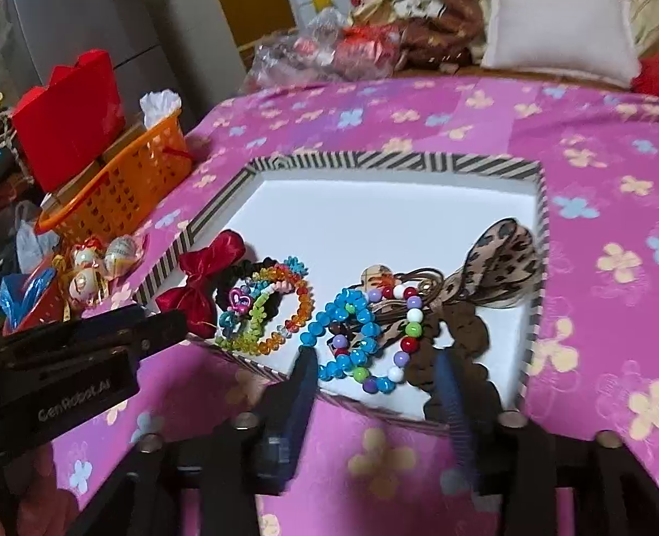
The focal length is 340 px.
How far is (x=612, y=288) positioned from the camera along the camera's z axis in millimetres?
174

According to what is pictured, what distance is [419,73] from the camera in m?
0.704

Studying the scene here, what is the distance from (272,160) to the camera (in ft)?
1.253

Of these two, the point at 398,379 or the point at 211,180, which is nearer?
the point at 398,379

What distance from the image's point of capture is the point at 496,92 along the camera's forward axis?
0.427 m

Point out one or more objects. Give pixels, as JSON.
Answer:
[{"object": "blue bead bracelet", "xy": [344, 340]}]

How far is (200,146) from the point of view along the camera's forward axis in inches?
24.15

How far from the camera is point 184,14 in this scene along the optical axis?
1139mm

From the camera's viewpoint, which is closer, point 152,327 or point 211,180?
point 152,327

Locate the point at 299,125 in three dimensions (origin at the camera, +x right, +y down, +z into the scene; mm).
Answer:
(-56, -246, 544)

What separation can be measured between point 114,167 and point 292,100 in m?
0.414

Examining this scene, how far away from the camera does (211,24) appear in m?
1.135

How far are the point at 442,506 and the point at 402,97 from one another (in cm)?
56.8

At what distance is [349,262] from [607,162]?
307mm

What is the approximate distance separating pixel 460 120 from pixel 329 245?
271 mm

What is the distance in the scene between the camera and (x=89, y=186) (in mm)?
377

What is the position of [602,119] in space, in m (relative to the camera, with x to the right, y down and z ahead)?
(0.351, -0.201, 0.299)
